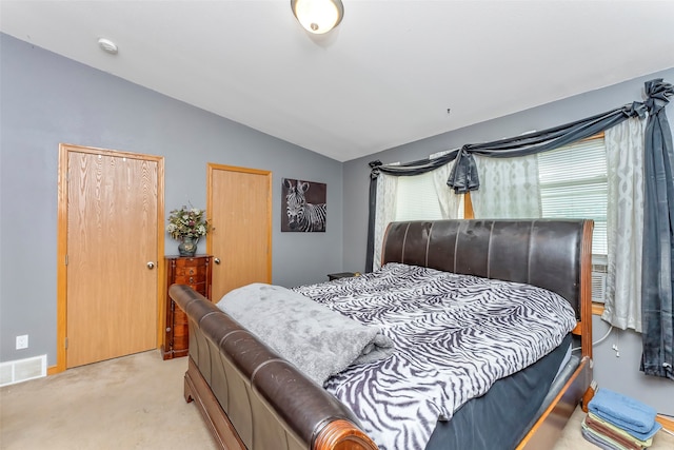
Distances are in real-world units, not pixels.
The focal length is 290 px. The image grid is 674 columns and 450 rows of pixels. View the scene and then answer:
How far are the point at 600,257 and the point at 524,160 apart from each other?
3.17ft

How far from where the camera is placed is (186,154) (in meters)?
3.28

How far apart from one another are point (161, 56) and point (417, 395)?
3.11m

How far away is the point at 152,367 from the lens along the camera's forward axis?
2682mm

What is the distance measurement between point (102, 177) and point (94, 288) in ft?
3.56

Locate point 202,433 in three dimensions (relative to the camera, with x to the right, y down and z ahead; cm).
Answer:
(-86, 133, 182)

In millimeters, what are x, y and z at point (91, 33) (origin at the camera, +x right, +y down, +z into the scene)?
(-1986, -1548, 2305)

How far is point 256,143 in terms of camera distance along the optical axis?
3.78 meters

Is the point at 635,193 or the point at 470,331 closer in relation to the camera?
the point at 470,331

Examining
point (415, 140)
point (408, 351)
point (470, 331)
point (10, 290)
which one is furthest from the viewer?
point (415, 140)

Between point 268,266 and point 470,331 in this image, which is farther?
point 268,266

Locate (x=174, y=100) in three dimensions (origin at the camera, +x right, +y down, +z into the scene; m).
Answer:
(-1.83, -1.40, 3.21)

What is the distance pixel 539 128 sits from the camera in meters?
2.48

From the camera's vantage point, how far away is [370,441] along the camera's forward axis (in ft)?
2.15

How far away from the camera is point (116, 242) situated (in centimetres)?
288

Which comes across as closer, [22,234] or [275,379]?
[275,379]

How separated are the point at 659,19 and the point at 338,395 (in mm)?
2523

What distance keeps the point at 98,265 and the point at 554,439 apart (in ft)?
12.6

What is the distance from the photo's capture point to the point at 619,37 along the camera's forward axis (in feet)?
5.59

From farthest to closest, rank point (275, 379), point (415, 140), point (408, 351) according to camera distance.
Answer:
point (415, 140) > point (408, 351) > point (275, 379)

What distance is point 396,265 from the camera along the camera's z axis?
309 cm

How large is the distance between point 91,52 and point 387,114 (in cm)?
277

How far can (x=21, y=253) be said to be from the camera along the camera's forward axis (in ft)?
8.11
